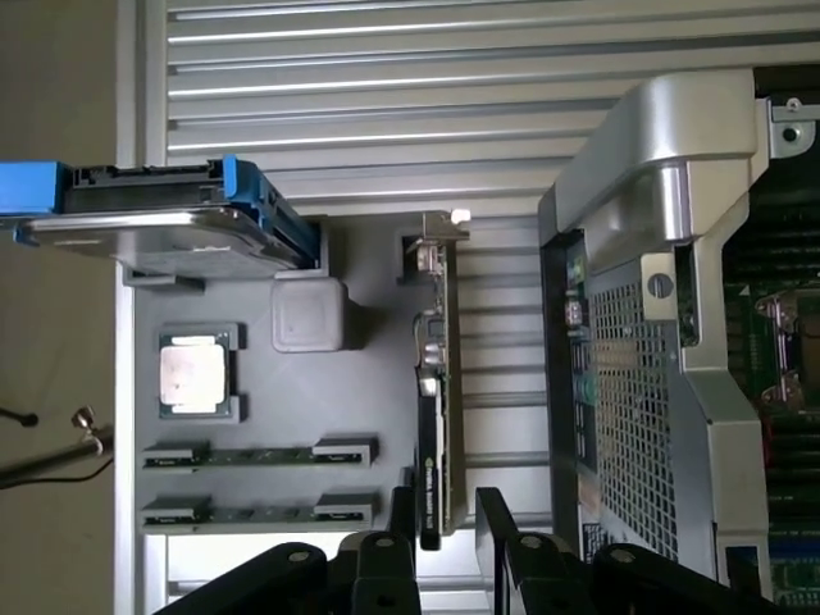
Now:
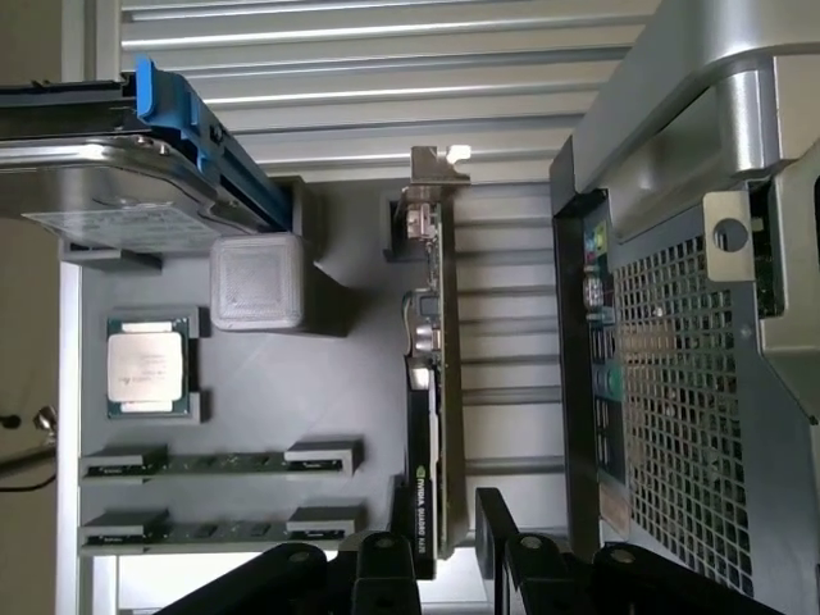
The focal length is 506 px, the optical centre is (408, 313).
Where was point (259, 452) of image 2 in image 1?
[289, 448]
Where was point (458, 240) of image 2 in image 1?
[459, 266]
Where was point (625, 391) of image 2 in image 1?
[597, 397]
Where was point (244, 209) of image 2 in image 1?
[284, 247]
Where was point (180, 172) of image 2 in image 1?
[245, 228]
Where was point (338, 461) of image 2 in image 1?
[358, 455]
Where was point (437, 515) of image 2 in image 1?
[442, 498]
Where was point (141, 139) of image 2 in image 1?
[222, 209]
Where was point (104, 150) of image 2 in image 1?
[192, 217]
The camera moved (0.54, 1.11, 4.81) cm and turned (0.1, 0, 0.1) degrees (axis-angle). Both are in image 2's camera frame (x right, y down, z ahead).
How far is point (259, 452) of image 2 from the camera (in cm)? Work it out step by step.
Match in image 1: (289, 448)
Lens distortion: small
Without the rotation = (289, 448) rotated by (-0.1, 0, -0.1) degrees = (289, 449)
Disparity in x = 289 - 259 = 30 px
Pixels from centre = 289 - 408 = -119 px
Depth = (focal length × move right - pixels from centre × move ahead) / disparity = (506 × 0.54 - (-119) × 4.81) / 30 = (273.24 - (-572.39)) / 30 = 845.63 / 30 = 28.2 cm
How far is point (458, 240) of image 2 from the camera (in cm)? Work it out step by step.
Match in image 1: (459, 266)
Lens distortion: small
Without the rotation = (459, 266) rotated by (-0.1, 0, -0.1) degrees = (459, 267)
Disparity in y = 267 - 240 = 27 px
Pixels from centre = 267 - 313 = -46 px
Depth = (focal length × move down - pixels from centre × move ahead) / disparity = (506 × 1.11 - (-46) × 4.81) / 27 = (561.66 - (-221.26)) / 27 = 782.92 / 27 = 29.0 cm
